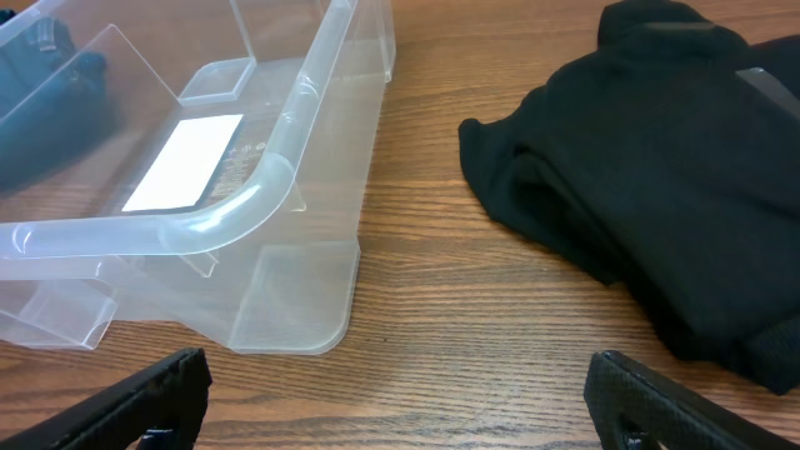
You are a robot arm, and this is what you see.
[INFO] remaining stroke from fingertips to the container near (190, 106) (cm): 37.5
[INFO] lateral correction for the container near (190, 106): left
